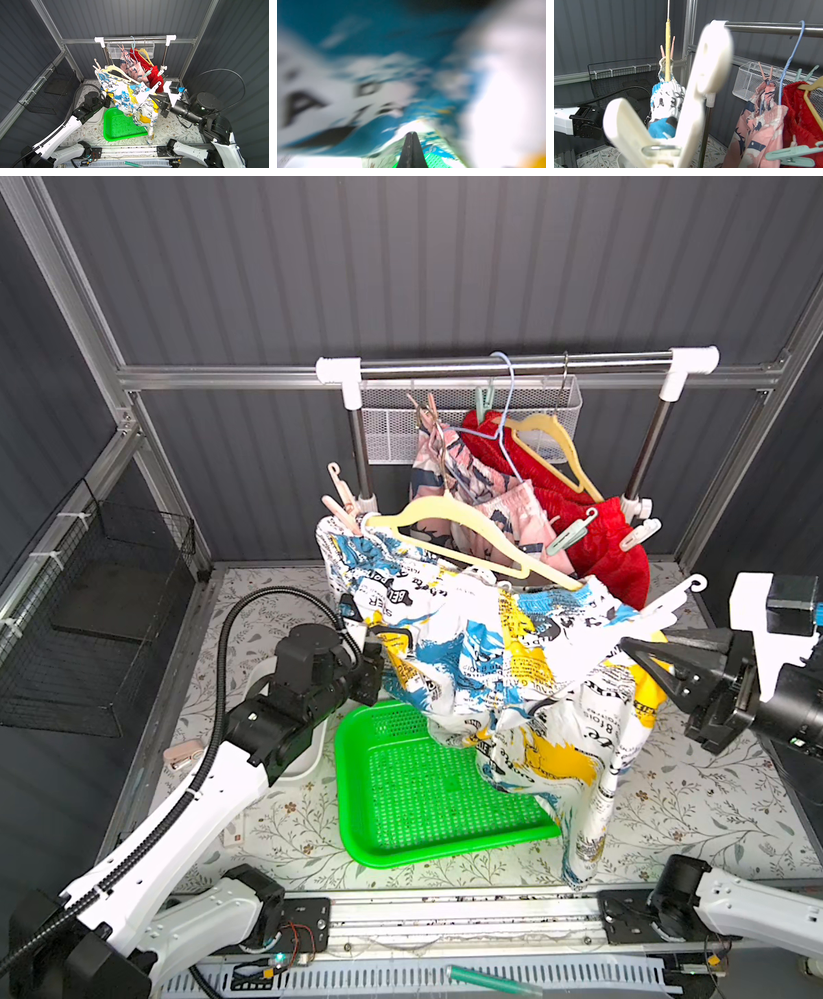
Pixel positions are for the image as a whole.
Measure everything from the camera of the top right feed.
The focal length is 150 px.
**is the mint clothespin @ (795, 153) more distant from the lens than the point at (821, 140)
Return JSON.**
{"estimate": false}

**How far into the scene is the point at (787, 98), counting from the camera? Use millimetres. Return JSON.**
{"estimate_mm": 413}

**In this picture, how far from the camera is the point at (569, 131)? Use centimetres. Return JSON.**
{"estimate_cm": 32.6}

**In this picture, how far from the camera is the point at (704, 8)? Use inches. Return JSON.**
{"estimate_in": 35.3}

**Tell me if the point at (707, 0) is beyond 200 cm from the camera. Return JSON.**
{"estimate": false}

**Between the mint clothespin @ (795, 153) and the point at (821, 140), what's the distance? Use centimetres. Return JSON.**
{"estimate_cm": 8.1}

